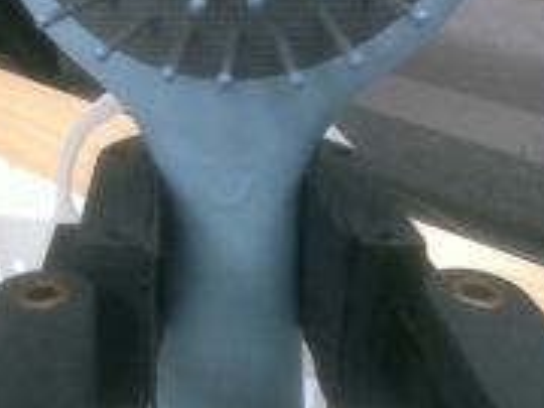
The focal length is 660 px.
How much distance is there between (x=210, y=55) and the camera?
82mm

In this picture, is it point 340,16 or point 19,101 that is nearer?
point 340,16

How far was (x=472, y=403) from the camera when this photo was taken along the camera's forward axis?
0.063 metres

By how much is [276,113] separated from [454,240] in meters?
0.303

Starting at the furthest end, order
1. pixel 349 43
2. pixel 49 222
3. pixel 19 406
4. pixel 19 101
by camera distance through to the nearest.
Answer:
pixel 19 101
pixel 49 222
pixel 349 43
pixel 19 406

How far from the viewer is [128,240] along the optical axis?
7.5cm

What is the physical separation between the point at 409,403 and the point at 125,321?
34mm

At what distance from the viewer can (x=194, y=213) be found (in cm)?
9.0

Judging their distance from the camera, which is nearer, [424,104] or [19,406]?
[19,406]

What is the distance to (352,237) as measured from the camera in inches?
3.07

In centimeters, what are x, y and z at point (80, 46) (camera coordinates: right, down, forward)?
(-2.5, -2.1, 8.2)

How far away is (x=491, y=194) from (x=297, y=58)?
1.584 m

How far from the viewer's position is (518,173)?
1589 millimetres

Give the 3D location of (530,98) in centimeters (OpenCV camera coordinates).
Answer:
(66.4, -28.2, 182.8)

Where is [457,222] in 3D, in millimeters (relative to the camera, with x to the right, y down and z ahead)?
(422, 37, 1630)

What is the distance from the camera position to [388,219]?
8.3 cm

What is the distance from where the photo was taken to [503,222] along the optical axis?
62.71 inches

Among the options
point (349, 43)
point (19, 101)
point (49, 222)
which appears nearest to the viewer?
point (349, 43)

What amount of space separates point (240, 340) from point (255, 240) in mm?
14

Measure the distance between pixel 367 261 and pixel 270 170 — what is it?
0.019 meters

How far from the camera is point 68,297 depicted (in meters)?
0.069

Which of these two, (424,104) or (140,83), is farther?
(424,104)
